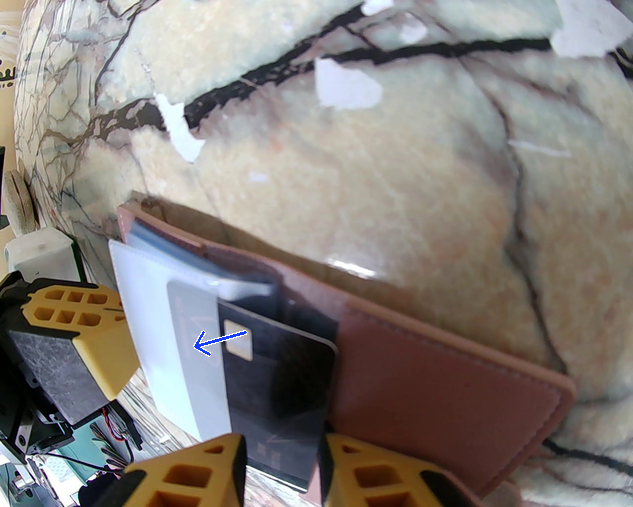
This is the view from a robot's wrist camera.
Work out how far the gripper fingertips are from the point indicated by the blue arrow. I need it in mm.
38 millimetres

